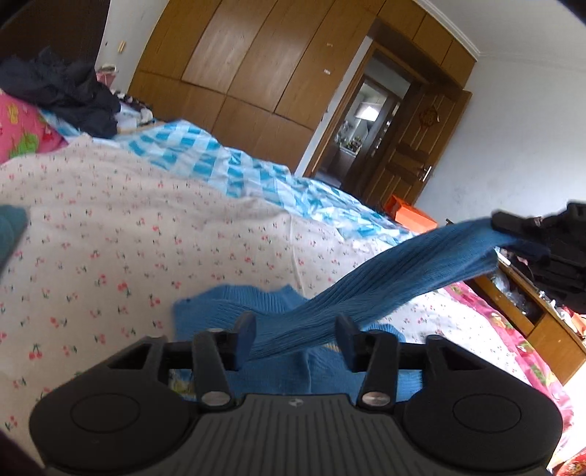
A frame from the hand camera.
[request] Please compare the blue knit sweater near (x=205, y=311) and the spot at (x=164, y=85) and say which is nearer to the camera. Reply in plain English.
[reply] the blue knit sweater near (x=205, y=311)
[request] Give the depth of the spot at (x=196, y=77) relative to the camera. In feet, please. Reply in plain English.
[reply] About 5.8 ft.
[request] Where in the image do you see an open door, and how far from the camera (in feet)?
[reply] (x=414, y=161), 8.6 ft
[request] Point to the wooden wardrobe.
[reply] (x=256, y=62)
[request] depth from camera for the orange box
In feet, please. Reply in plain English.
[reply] 4.3 ft from the camera.
